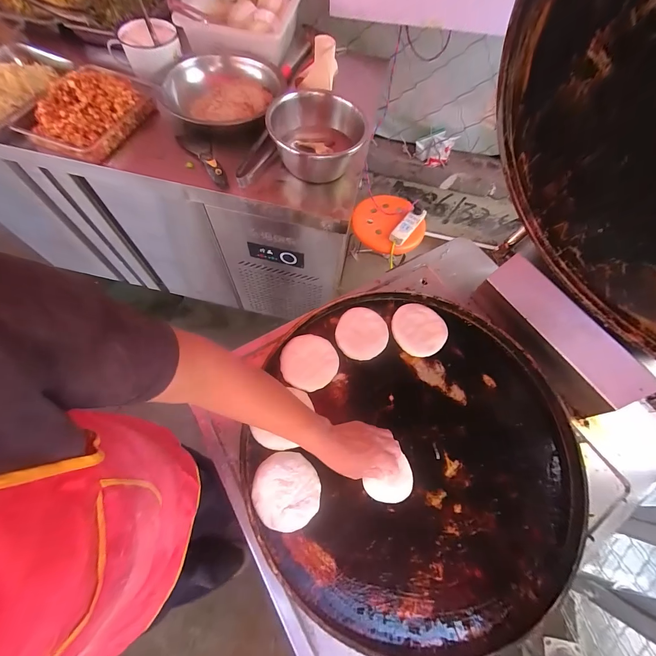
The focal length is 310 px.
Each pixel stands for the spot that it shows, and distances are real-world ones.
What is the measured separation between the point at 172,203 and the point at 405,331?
636mm

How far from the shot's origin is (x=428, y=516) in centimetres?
49.6

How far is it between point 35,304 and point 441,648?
603mm

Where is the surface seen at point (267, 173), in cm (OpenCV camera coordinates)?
(-13.7, -35.3, 69.7)

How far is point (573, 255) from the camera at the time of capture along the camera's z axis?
0.511 metres

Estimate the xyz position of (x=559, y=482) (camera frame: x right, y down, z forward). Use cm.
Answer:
(39.4, 26.3, 51.9)

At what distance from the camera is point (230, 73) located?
30.74 inches

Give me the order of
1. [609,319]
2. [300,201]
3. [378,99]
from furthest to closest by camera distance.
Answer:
1. [378,99]
2. [300,201]
3. [609,319]

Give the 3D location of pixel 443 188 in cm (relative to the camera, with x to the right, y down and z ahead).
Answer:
(52.0, -62.9, 137.8)

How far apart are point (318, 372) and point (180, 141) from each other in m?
0.647

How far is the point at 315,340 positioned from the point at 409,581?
40.8 centimetres

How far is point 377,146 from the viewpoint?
1313mm

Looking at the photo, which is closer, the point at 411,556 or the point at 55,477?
the point at 55,477

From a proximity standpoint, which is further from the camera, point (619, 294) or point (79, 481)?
point (619, 294)

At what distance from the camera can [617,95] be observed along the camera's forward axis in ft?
1.032

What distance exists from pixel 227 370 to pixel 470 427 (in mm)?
449

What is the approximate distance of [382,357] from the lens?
2.008ft

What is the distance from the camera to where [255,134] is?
681mm

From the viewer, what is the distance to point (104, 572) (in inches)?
13.88

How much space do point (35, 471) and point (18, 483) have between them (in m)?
0.013

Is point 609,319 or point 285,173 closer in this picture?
point 609,319

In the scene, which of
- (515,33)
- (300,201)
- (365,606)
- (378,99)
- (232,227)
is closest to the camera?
(515,33)

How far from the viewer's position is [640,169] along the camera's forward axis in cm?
34.5
